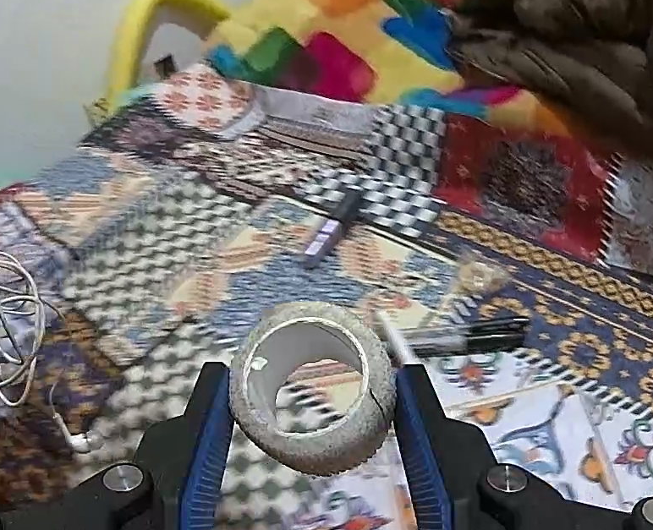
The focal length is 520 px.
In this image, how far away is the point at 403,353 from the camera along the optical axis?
386mm

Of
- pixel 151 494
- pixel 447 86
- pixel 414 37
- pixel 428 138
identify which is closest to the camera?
pixel 151 494

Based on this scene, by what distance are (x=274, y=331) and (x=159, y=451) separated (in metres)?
0.041

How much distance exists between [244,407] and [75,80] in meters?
1.395

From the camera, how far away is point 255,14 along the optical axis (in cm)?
83.6

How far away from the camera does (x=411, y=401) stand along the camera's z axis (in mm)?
105

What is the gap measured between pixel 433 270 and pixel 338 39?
462mm

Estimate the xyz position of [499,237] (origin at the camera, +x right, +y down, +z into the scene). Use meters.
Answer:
(0.159, -0.024, 0.462)

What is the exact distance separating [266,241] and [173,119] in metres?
0.393

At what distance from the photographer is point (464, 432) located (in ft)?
0.307

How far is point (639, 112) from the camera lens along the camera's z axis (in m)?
0.415

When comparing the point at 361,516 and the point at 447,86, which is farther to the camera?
the point at 447,86

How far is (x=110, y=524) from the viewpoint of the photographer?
0.211 ft

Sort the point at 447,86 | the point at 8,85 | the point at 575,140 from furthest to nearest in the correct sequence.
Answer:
the point at 8,85 > the point at 447,86 > the point at 575,140

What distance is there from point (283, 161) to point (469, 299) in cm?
29.7

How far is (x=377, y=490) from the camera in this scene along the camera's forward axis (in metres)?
0.318

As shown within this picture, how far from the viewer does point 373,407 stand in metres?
0.109

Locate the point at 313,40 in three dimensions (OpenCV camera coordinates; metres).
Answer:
(-0.018, -0.346, 0.755)

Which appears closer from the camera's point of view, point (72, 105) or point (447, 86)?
point (447, 86)

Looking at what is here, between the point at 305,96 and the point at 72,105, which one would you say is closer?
the point at 305,96

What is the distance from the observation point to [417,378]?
113 mm

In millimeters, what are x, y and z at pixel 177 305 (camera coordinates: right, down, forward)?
(-137, 38, 465)

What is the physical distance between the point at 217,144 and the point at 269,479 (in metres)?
0.501
